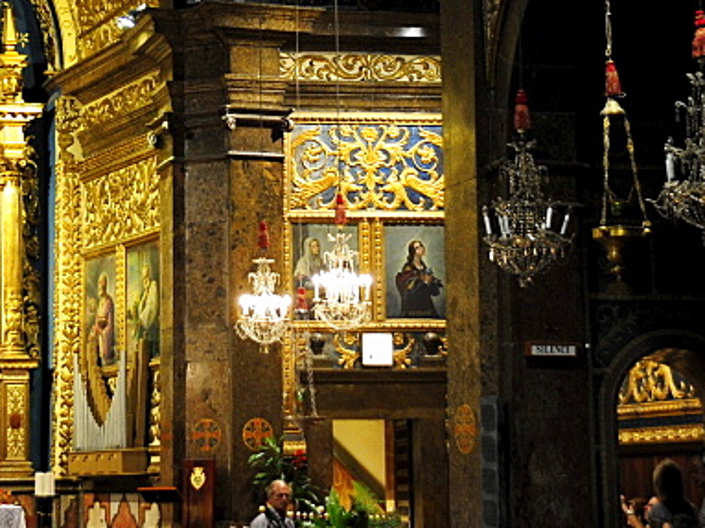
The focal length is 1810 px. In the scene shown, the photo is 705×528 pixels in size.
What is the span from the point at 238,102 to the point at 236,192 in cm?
94

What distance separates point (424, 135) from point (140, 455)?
4.63 metres

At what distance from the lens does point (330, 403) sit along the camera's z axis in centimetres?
1876

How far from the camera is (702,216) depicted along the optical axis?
9763 millimetres

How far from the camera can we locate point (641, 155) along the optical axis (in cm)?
1289

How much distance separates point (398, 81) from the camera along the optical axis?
19467 millimetres

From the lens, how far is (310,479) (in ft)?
61.1

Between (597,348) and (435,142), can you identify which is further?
(435,142)

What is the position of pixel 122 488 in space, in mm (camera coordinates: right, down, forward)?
(-2503, 2440, 19730)

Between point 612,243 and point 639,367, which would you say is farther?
point 639,367

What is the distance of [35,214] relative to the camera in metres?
23.2

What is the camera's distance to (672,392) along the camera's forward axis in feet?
59.3

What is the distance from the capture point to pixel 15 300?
2284 centimetres

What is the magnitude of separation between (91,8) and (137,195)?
3.04m

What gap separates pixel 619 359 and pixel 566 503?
1.11 meters

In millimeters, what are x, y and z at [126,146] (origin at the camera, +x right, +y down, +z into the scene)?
(-2621, -1361, 20840)

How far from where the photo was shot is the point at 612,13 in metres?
12.7

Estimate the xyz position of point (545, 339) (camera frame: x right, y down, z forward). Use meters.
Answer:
(1.30, 0.50, 12.44)

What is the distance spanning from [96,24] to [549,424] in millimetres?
11431

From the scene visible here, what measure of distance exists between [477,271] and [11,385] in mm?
11430

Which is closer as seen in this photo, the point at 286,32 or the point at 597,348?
the point at 597,348
